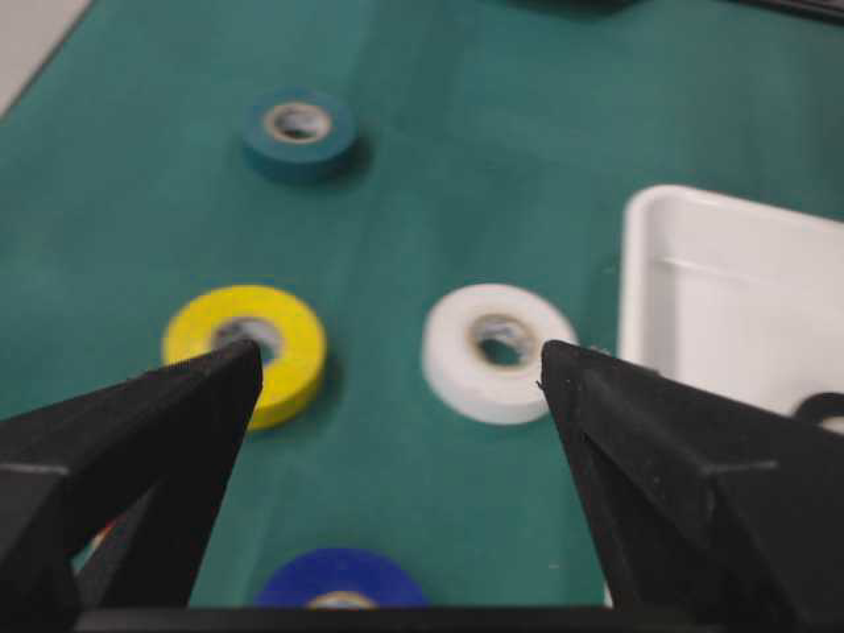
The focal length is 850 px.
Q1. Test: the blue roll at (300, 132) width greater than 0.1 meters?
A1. no

